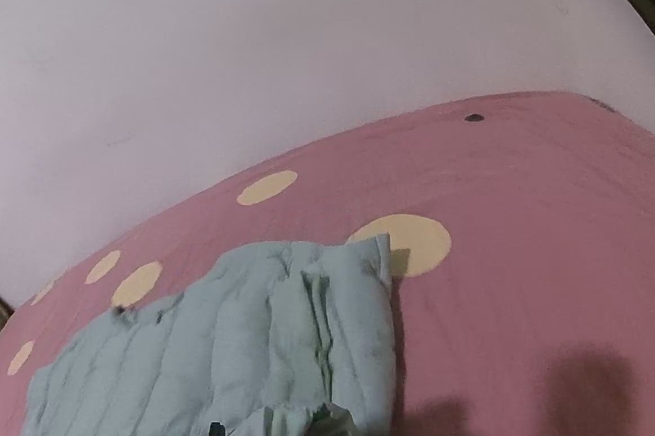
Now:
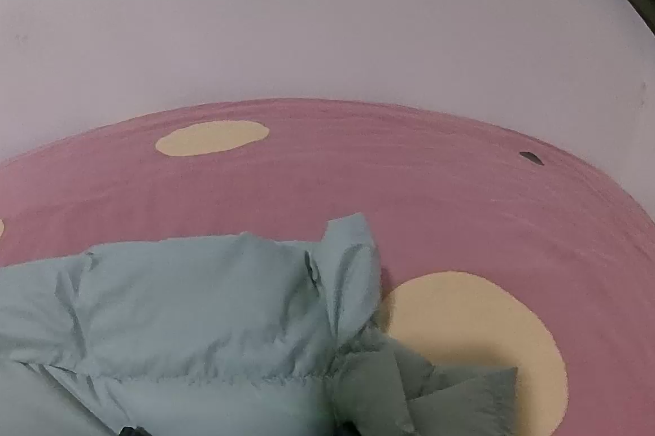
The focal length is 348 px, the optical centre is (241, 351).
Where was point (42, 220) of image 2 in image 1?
[187, 255]
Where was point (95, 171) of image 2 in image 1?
[207, 223]
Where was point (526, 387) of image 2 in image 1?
[419, 251]
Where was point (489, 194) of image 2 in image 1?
[426, 164]
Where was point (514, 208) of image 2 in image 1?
[443, 165]
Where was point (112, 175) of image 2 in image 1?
[218, 223]
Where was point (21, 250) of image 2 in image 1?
[181, 271]
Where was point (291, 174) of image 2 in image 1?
[311, 197]
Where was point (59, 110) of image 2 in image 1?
[159, 188]
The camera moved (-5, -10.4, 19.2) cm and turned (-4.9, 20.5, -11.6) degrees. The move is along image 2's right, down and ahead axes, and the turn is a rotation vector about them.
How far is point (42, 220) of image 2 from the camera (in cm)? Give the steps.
Match in image 1: (187, 255)
Lens distortion: too large to triangulate
Depth ≈ 23.2 cm
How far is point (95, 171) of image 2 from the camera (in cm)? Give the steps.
Match in image 1: (207, 223)
Lens distortion: too large to triangulate
Depth ≈ 27.2 cm
